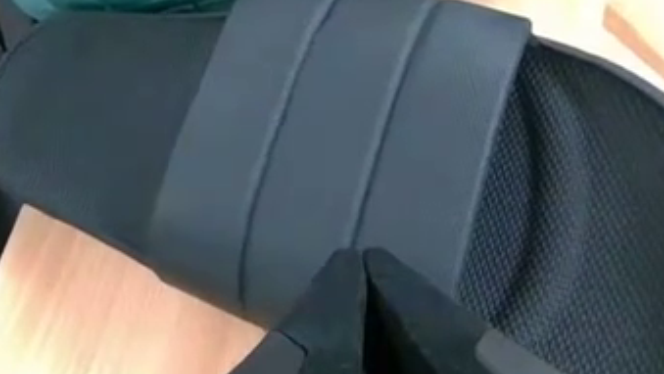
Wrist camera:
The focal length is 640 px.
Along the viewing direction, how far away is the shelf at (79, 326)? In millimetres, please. 207 millimetres
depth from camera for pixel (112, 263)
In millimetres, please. 211 millimetres
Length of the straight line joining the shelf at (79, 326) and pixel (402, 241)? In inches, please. 5.0 inches
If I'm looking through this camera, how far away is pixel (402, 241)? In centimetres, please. 13.4 centimetres
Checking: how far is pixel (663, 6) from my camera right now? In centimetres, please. 33.2 centimetres
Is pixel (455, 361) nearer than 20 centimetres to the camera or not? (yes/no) yes
